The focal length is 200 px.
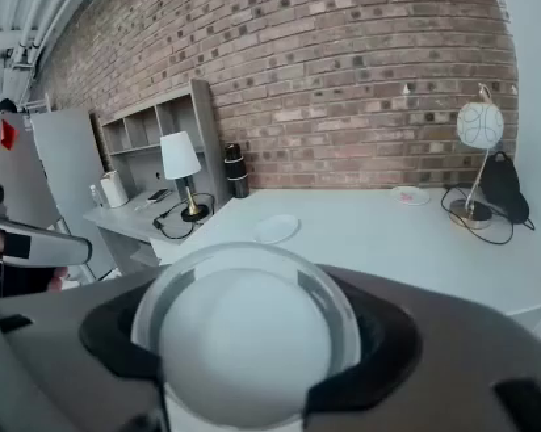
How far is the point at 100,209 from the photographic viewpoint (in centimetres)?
106.0

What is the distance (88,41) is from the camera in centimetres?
79.9

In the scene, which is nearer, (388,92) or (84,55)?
(388,92)

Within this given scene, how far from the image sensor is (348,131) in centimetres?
73.2

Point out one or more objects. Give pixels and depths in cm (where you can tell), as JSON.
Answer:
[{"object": "dish", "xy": [279, 229], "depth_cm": 67.5}, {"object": "white cup", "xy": [247, 342]}]

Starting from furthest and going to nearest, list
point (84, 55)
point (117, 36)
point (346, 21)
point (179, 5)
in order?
point (84, 55), point (117, 36), point (179, 5), point (346, 21)

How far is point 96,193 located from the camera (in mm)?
969

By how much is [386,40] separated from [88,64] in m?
2.098

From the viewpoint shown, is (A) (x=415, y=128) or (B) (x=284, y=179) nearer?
(A) (x=415, y=128)

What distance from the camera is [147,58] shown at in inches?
30.88

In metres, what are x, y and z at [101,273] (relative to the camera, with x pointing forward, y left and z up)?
(1.450, 1.484, -0.607)

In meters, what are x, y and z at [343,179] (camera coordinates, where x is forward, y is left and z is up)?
(0.844, -0.320, 0.151)

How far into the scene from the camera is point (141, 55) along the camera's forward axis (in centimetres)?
78.4

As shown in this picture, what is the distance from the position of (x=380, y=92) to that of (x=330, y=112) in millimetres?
208

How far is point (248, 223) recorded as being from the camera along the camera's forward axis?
73.6 centimetres

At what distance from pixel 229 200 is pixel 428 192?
0.898 metres

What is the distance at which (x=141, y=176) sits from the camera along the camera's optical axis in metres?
1.273

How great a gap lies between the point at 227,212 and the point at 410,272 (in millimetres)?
666
